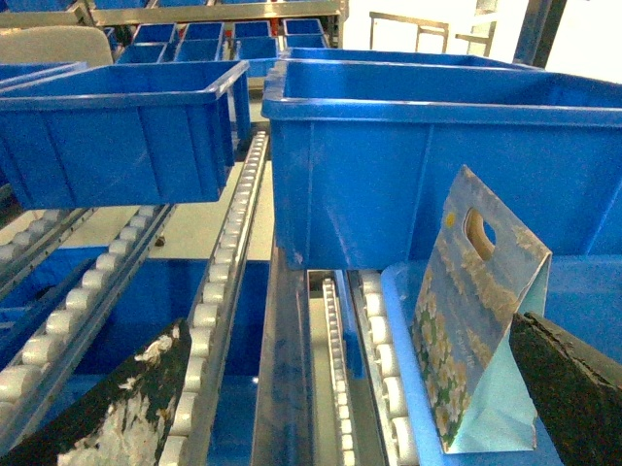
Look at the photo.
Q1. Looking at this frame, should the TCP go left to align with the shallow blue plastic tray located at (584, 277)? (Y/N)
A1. N

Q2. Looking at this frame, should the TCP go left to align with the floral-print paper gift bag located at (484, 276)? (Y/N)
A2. N

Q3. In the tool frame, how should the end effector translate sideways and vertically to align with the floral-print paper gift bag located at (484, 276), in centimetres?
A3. The gripper should go 8.5 centimetres right and 6.2 centimetres down.

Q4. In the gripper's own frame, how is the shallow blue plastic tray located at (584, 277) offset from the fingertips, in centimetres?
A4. Measured from the fingertips in the gripper's own frame, the shallow blue plastic tray located at (584, 277) lies 26.4 centimetres right, 16.8 centimetres down and 25.1 centimetres forward.

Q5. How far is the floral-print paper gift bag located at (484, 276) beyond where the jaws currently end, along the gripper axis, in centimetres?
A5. Close to 10.8 centimetres.

